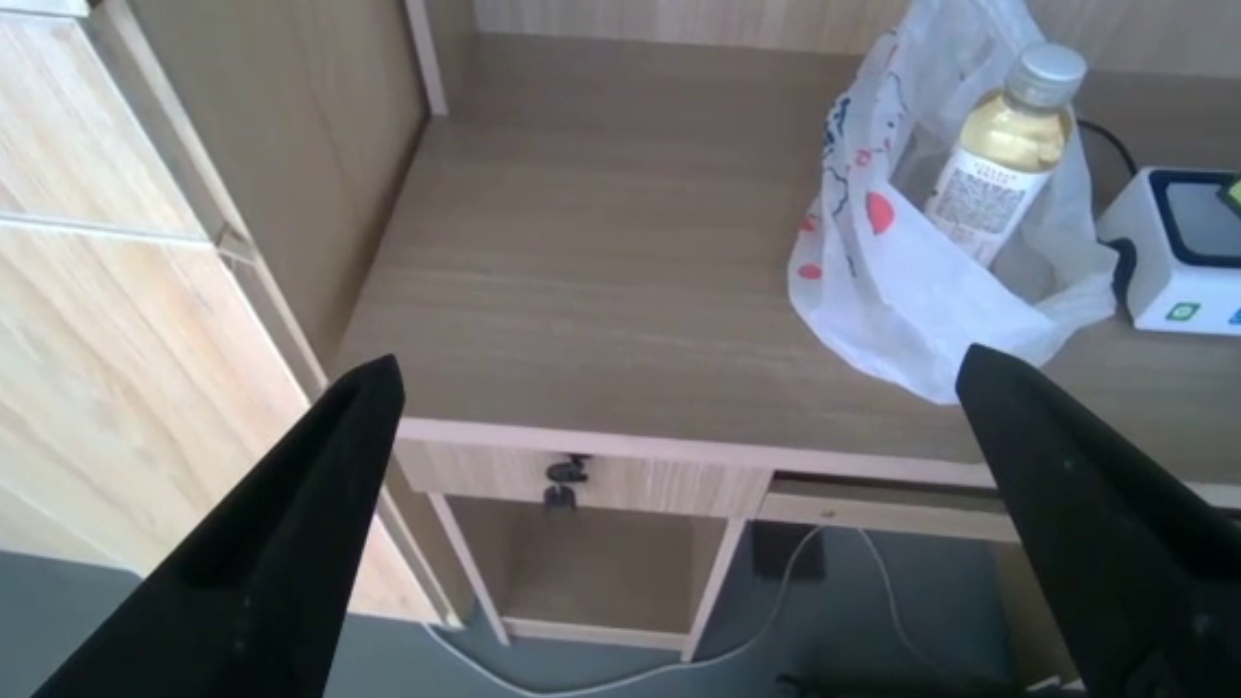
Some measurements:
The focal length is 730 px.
To reach the horizontal middle of the picture, the bag at [899, 302] must slide left.
For the white cap at [1043, 77] to be centred across the width of the image, it must move to the left.
Toward the bag at [899, 302], the bottle at [1015, 131] needs a camera-frame move of 5.7 cm left, 9.6 cm down and 2.8 cm forward.
Toward the bag at [899, 302], the white cap at [1043, 77] must move in the image in this vertical direction: down.
